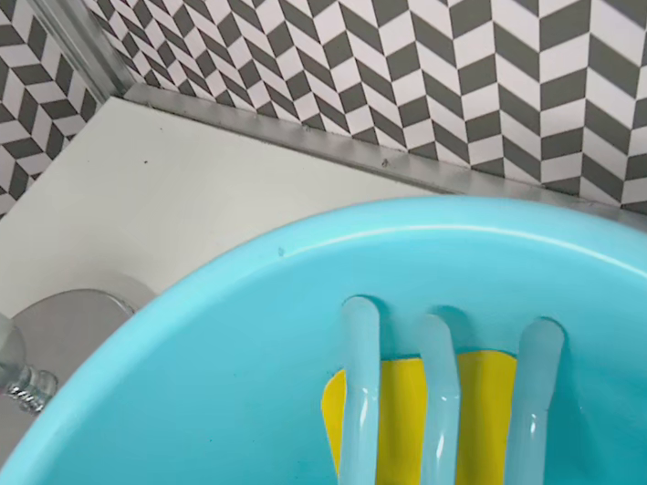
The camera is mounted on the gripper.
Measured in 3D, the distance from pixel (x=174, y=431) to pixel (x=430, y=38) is twenty-five centimetres.
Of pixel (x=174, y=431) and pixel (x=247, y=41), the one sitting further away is pixel (x=247, y=41).
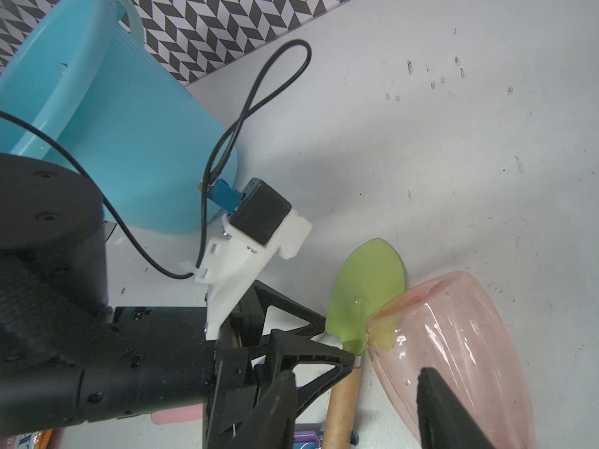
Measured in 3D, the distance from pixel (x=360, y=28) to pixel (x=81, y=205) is thirty-seven centimetres.
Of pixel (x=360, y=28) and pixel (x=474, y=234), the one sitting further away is pixel (x=360, y=28).
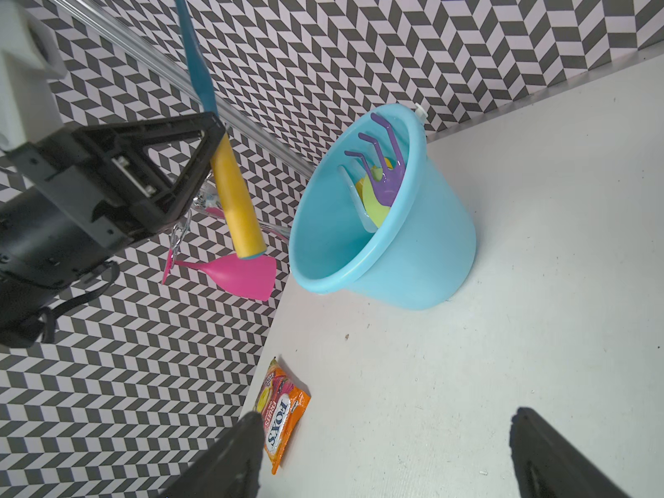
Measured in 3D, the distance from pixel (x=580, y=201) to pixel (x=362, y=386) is thirty-six centimetres.
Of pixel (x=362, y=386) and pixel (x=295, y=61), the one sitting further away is pixel (x=295, y=61).
